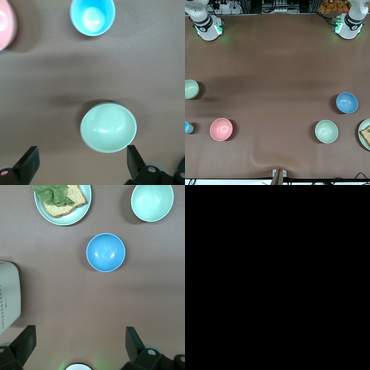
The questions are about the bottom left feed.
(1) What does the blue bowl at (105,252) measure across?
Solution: About 13.8 centimeters.
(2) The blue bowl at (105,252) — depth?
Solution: About 56.9 centimeters.
